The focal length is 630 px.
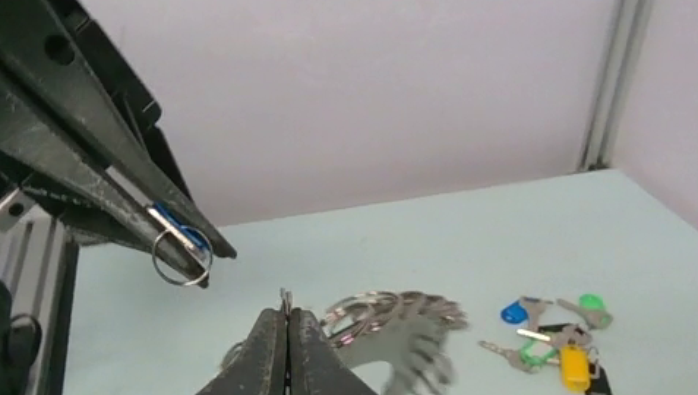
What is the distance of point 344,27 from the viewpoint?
0.752 m

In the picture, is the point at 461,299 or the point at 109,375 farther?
the point at 461,299

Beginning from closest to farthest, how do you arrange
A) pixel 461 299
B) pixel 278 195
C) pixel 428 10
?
1. pixel 461 299
2. pixel 428 10
3. pixel 278 195

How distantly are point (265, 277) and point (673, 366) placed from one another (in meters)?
0.394

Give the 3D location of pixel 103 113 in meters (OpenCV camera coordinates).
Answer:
(-0.074, -0.025, 0.185)

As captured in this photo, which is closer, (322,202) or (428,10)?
(428,10)

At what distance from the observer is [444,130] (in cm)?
85.6

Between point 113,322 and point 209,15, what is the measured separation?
350mm

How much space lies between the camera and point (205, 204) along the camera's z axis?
817 millimetres

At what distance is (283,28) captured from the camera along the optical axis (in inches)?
28.82

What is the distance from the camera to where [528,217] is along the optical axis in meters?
0.775

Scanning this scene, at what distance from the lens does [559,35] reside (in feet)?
2.725

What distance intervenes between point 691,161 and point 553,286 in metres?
0.247

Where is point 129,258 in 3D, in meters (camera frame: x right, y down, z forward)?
(-0.253, 0.069, 0.700)

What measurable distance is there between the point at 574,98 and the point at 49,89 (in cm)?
80.8

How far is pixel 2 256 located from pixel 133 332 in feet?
0.746

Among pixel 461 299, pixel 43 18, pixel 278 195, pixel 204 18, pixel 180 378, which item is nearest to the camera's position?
pixel 43 18

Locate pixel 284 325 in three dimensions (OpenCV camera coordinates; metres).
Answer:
(-0.013, 0.026, 0.127)

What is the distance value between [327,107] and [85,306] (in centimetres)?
37.2

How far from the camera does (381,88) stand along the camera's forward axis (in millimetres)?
802

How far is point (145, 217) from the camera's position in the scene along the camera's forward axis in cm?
18.4

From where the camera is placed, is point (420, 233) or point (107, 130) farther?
point (420, 233)

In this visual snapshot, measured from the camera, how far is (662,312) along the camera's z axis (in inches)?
24.83
